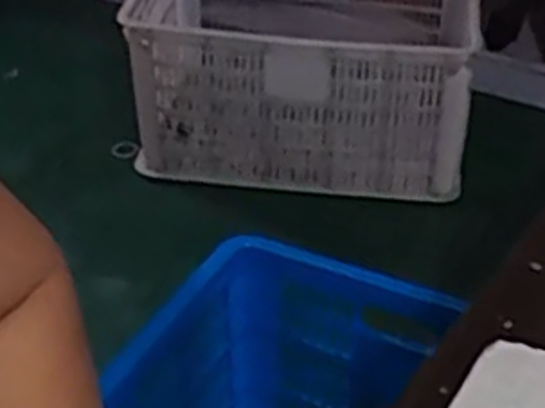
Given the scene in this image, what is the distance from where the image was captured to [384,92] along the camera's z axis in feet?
5.47

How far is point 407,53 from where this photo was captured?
62.17 inches

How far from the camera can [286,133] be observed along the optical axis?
1.70 m

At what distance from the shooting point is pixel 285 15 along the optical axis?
1.90m

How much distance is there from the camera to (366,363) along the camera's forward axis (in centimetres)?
117.1

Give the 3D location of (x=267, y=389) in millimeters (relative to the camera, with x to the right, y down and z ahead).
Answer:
(-6, 216, 1183)

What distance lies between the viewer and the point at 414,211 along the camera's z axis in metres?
1.75

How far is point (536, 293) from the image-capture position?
1.542 feet

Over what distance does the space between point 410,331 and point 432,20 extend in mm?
918

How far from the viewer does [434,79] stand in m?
1.59

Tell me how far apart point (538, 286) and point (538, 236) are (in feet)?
0.15

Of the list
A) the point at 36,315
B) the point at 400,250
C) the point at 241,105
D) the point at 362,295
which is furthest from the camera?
the point at 400,250

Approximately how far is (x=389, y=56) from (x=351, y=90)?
0.310 ft

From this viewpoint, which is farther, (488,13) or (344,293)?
(488,13)

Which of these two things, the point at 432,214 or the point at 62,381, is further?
the point at 432,214

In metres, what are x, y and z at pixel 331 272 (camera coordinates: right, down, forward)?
(0.067, 0.077, 1.139)

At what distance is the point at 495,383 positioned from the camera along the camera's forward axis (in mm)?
421

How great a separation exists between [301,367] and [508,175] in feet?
1.96

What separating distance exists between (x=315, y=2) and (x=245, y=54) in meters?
0.32

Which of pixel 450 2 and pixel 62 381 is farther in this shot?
pixel 450 2

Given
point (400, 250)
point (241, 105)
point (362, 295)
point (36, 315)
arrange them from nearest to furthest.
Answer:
point (36, 315) → point (362, 295) → point (241, 105) → point (400, 250)

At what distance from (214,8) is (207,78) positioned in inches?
12.90

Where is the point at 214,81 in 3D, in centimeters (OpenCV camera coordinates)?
(-8.9, -19.2, 163.6)
